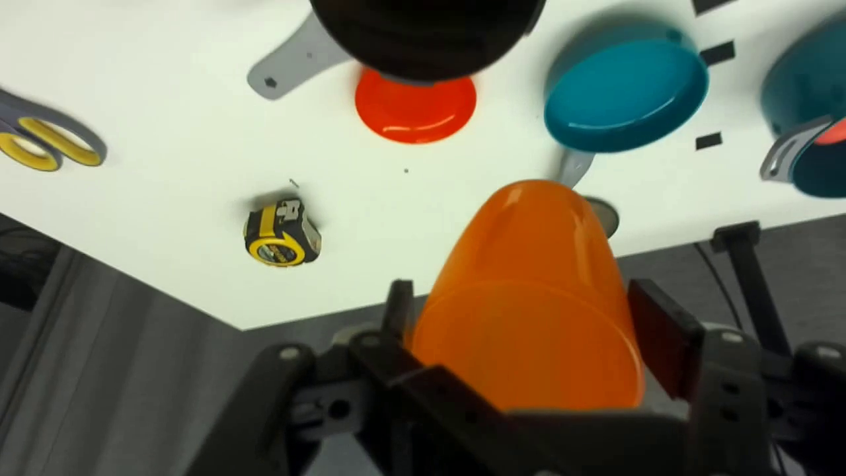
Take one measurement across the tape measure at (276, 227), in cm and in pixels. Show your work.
Real size ≈ 7.1 cm
Opposite edges: (267, 206), (293, 266)
Size in pixels = √((293 - 267)² + (266 - 206)²) = 65 px
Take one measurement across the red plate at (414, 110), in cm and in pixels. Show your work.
Real size ≈ 9.7 cm
Opposite edges: (354, 102), (472, 114)
Size in pixels = √((472 - 354)² + (114 - 102)²) = 119 px
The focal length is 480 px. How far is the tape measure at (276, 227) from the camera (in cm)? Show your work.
Depth = focal length × real size / size in pixels = 480 × 7.1 / 65 = 52.4 cm
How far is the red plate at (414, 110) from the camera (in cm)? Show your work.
Depth = focal length × real size / size in pixels = 480 × 9.7 / 119 = 39.1 cm
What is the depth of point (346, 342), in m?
0.12
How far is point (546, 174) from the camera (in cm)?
48.1
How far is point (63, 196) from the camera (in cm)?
52.5
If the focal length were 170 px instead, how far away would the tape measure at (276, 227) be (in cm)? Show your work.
Depth = focal length × real size / size in pixels = 170 × 7.1 / 65 = 18.6 cm
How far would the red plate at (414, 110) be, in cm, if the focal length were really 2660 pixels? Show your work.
Depth = focal length × real size / size in pixels = 2660 × 9.7 / 119 = 216.8 cm
